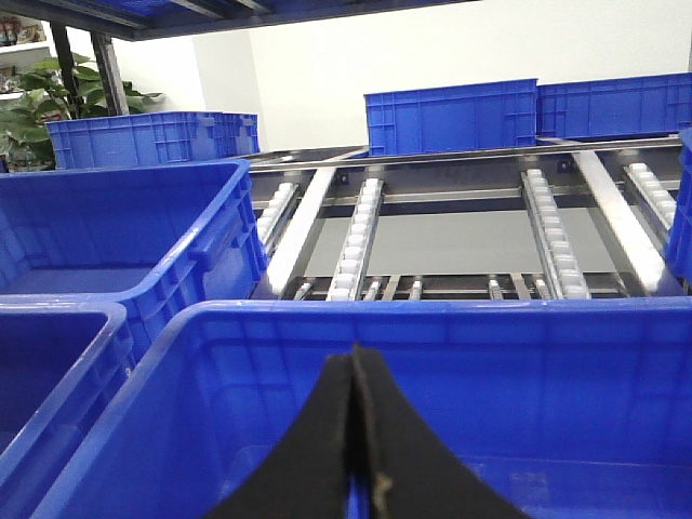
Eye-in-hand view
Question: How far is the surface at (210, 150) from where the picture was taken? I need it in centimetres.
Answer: It's roughly 167.0 centimetres from the lens.

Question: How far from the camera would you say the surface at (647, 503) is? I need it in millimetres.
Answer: Somewhere near 412 millimetres.

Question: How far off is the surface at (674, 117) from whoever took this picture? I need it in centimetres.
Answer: Its depth is about 161.8 centimetres.

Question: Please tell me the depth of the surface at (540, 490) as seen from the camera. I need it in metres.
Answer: I'd estimate 0.432 metres.

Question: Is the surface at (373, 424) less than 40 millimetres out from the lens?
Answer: No.

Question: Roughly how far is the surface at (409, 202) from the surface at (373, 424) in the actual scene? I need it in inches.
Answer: ~39.5 inches

